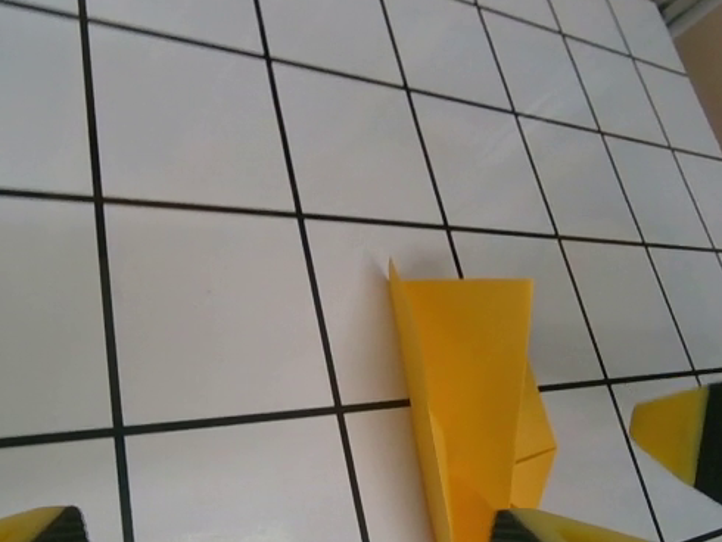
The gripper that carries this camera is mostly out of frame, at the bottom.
Q1. What about the paper plane at (467, 408), within 0.24 meters of the jaw tips? (Y/N)
A1. Y

